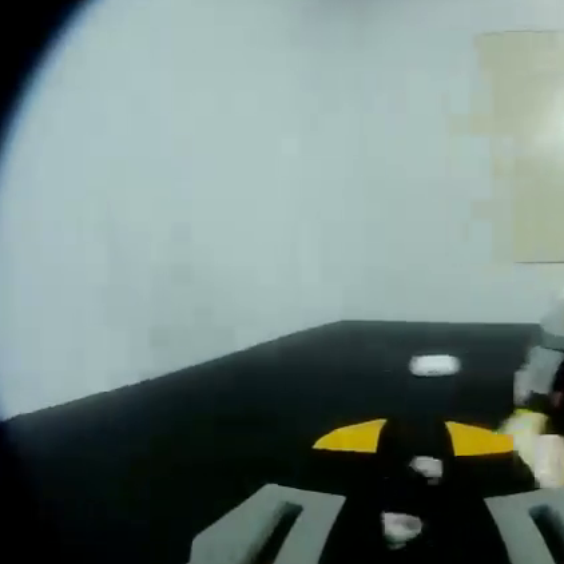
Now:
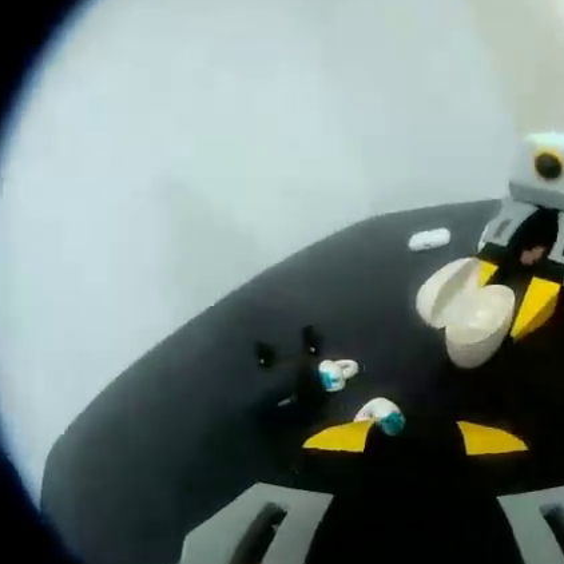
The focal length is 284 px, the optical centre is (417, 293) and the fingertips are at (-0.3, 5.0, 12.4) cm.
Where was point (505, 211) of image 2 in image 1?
[537, 358]
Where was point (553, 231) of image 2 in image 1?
out of view
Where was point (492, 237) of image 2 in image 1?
[531, 384]
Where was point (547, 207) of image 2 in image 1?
out of view
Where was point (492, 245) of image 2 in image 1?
[534, 393]
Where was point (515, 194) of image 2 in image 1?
[547, 343]
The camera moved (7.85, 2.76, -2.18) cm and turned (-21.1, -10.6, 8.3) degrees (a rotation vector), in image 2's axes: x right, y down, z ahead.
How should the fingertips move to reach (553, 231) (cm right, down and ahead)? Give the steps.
Match in image 1: out of view, so can't triangulate
Depth ~ 23.3 cm
Right of the camera ~ 12.5 cm
Down from the camera ~ -5.6 cm
Offset = (right, down, depth) - fingertips = (12.5, -5.6, 23.3) - (-0.3, 5.0, 12.4) = (12.8, -10.6, 10.9) cm
If I closed now, would that point be between the fingertips? no
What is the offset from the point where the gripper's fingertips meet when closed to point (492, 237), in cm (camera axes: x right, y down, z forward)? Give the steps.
Match in image 1: (531, 384)
Lens distortion: too large to triangulate
Depth ~ 22.5 cm
Right of the camera ~ 6.2 cm
Down from the camera ~ -4.6 cm
Offset = (right, down, depth) - fingertips = (6.2, -4.6, 22.5) - (-0.3, 5.0, 12.4) = (6.5, -9.6, 10.1) cm
If I closed now, would that point be between the fingertips? no
